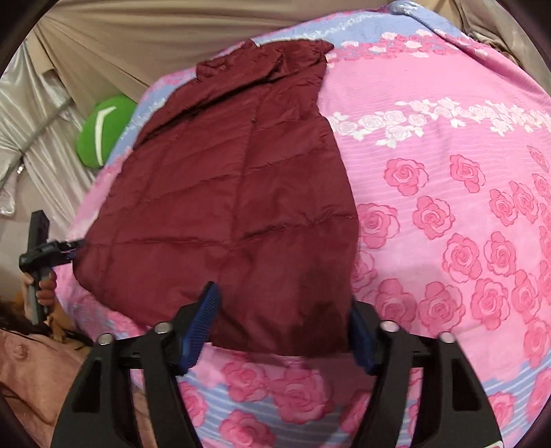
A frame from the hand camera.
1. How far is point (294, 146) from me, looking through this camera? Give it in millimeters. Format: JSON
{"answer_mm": 178}
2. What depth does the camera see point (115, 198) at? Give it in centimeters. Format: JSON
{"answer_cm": 32.3}
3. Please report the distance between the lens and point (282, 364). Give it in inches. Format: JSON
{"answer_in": 4.6}
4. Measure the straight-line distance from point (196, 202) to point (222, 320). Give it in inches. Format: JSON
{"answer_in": 4.6}
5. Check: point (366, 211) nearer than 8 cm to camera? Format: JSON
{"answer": false}
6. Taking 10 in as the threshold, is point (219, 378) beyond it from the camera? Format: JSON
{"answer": false}
